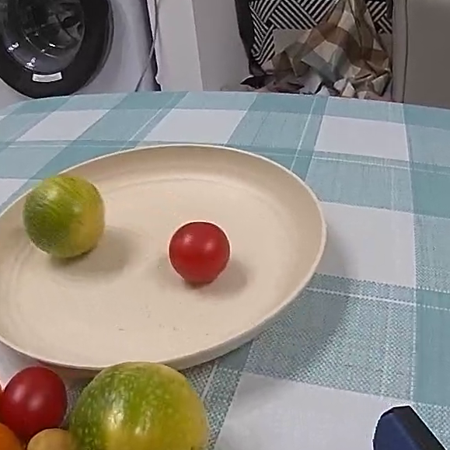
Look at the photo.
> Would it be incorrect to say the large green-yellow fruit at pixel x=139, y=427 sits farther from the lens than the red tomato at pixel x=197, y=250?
Yes.
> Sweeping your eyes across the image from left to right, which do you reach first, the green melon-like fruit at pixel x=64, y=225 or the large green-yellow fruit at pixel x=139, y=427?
The green melon-like fruit.
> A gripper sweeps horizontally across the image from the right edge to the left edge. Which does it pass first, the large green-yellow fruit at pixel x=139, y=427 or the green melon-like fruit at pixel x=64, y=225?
The large green-yellow fruit.
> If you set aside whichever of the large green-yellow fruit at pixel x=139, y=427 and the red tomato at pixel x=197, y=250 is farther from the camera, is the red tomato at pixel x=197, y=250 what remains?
No.
